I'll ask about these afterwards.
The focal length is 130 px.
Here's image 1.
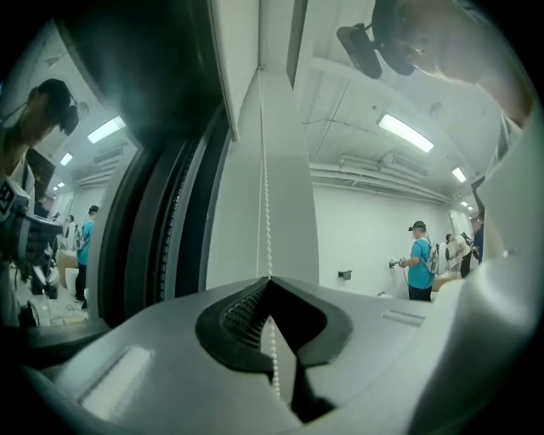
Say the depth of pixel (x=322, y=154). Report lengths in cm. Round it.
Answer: 184cm
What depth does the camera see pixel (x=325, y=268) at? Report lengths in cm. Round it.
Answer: 169cm
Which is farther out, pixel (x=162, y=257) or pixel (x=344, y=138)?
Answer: pixel (x=344, y=138)
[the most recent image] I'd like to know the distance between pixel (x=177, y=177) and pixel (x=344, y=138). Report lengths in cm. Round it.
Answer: 205cm
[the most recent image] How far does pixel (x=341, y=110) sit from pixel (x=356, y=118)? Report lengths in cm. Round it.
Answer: 24cm
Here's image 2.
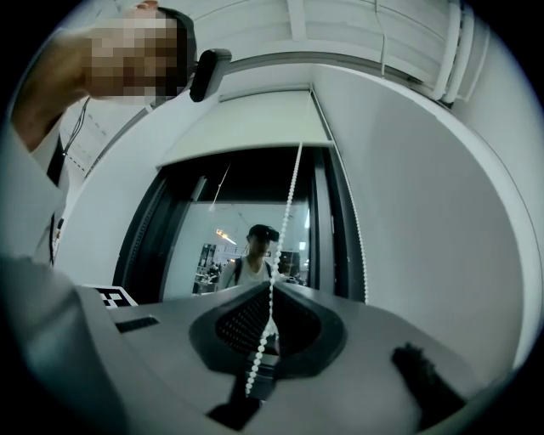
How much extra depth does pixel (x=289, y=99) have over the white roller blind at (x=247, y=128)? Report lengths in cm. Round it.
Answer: 16cm
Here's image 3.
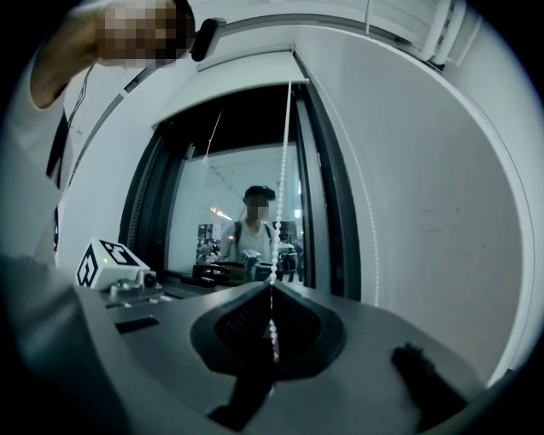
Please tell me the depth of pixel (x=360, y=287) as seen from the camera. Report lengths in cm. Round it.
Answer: 19cm
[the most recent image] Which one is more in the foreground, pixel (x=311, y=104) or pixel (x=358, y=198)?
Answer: pixel (x=358, y=198)
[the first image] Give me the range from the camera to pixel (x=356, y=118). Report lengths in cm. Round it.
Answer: 119cm
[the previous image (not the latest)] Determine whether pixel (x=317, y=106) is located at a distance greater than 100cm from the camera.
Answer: no
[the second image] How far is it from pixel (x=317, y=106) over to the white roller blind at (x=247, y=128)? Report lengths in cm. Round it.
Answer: 41cm
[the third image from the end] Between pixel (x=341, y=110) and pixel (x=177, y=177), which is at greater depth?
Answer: pixel (x=341, y=110)
